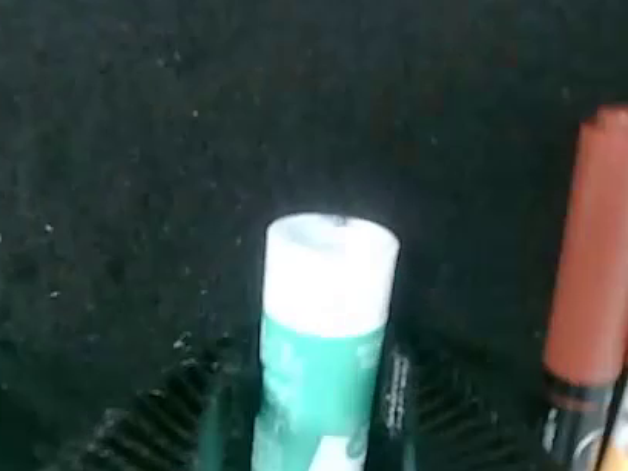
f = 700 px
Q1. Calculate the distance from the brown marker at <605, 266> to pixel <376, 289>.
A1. Best guess: 3.2 centimeters.

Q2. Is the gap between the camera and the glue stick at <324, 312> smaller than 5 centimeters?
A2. nope

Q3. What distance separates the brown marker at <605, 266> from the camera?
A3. Somewhere near 9.8 centimeters.

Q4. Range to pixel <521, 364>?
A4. It's about 12.1 centimeters away.

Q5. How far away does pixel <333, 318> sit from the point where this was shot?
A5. About 10.2 centimeters.

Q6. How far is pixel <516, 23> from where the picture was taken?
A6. 10.0 centimeters from the camera.

